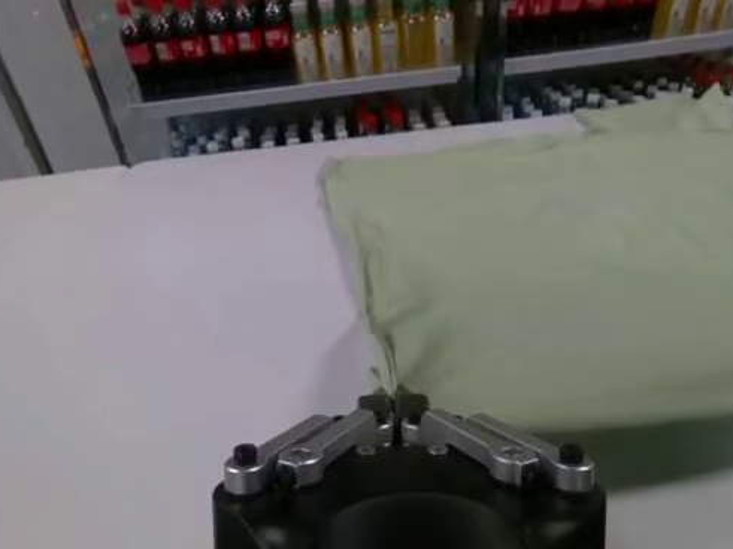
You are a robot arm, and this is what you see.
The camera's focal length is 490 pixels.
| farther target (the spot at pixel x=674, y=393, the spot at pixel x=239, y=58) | the spot at pixel x=239, y=58 |
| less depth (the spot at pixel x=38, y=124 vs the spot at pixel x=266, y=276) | the spot at pixel x=266, y=276 |
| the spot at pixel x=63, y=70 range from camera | 1.83 metres |
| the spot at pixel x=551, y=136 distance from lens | 0.62 metres |
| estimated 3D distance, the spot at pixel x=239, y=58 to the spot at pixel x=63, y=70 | 1.00 metres |
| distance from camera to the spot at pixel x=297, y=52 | 1.28 metres |
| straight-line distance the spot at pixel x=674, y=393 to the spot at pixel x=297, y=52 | 1.23 metres |
